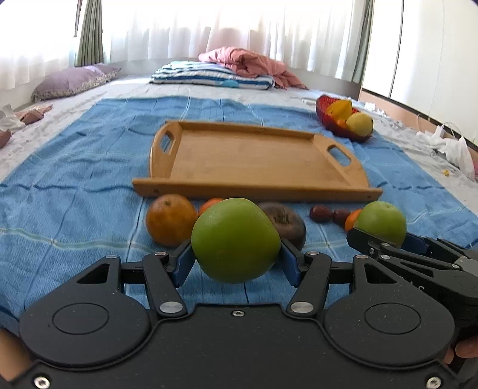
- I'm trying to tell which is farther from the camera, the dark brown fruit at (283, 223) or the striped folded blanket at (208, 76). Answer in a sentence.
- Checking the dark brown fruit at (283, 223) against the striped folded blanket at (208, 76), the farther from the camera turns out to be the striped folded blanket.
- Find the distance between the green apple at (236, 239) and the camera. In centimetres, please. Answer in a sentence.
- The camera sees the green apple at (236, 239) at a depth of 12.3 centimetres.
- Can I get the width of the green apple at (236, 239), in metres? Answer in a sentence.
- The green apple at (236, 239) measures 0.051 metres across.
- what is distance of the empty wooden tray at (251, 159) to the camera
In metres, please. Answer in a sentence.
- In camera coordinates, the empty wooden tray at (251, 159) has a depth of 0.386 metres.
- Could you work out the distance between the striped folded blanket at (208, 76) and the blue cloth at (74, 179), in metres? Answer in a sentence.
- A string stretched from the striped folded blanket at (208, 76) to the blue cloth at (74, 179) would measure 1.029 metres.
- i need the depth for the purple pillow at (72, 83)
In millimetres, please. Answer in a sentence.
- The camera is separated from the purple pillow at (72, 83) by 897 millimetres.
